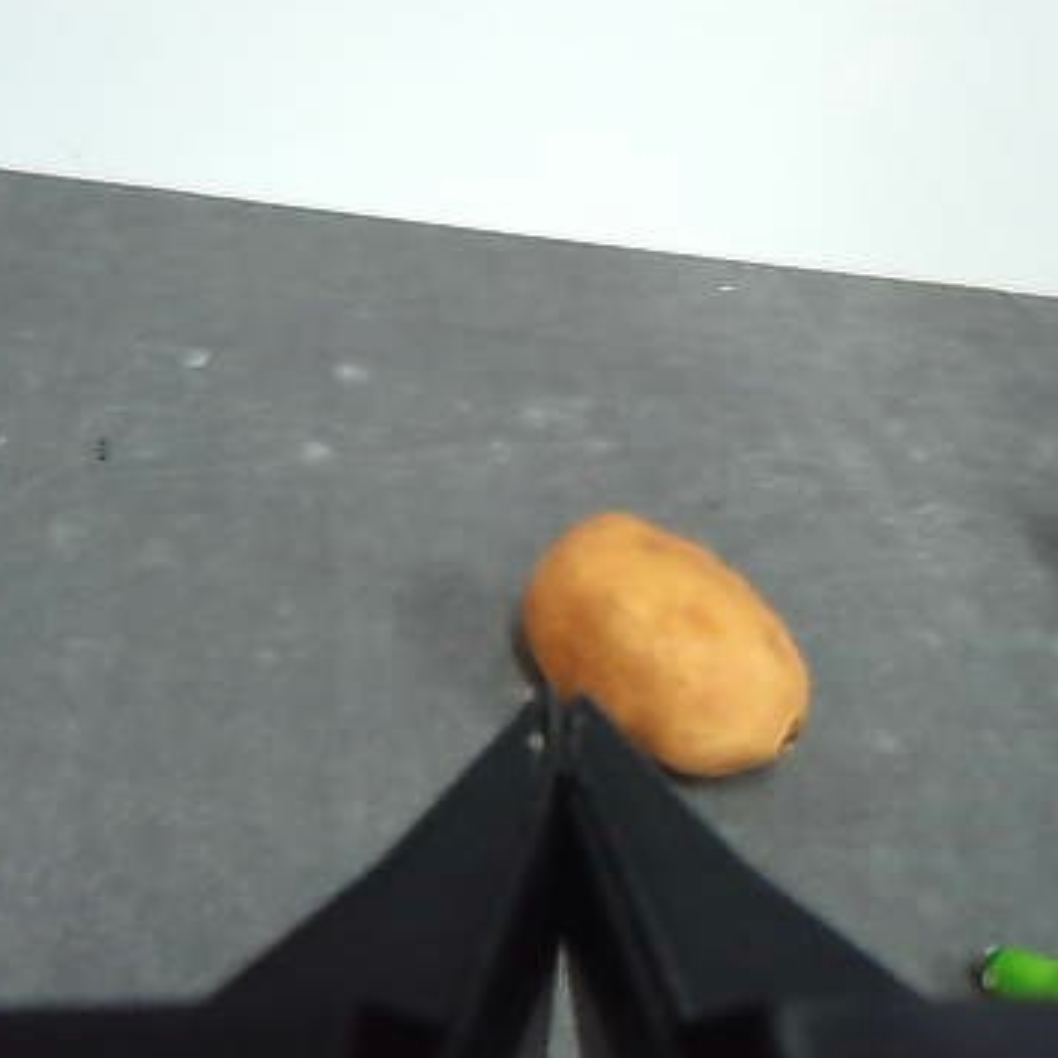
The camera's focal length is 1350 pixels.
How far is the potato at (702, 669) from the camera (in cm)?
39.6
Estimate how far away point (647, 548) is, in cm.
40.2
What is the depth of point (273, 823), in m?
0.351
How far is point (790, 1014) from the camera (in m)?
0.057
